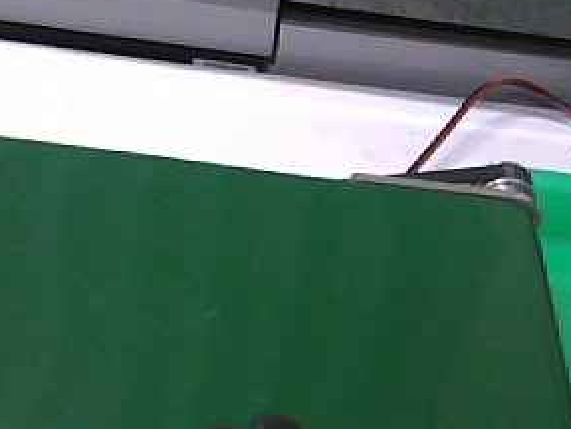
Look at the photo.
Which object lies further away from the lens, pixel <536, 14> or pixel <16, 386>? Pixel <536, 14>
Give me the range from the camera to pixel <272, 265>. 36 centimeters
I'd like the distance from the camera to pixel <88, 261>. 35 centimeters
